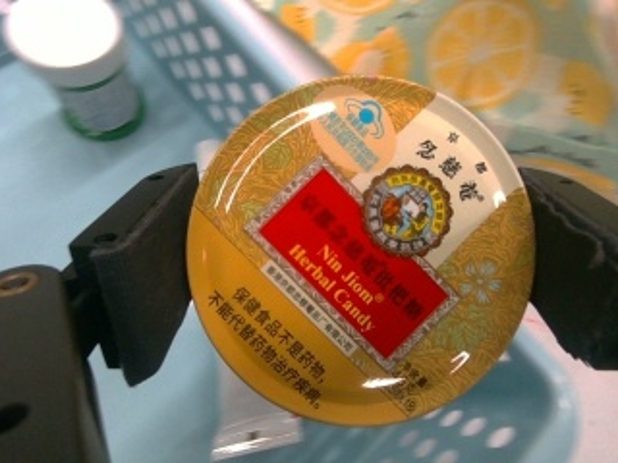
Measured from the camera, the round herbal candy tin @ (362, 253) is 7.5 cm away.
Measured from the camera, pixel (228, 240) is 7.5 cm away.
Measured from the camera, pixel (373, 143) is 7.5 cm away.
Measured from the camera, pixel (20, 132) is 20.8 cm away.
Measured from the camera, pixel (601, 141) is 17.5 cm away.
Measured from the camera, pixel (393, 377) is 7.7 cm away.
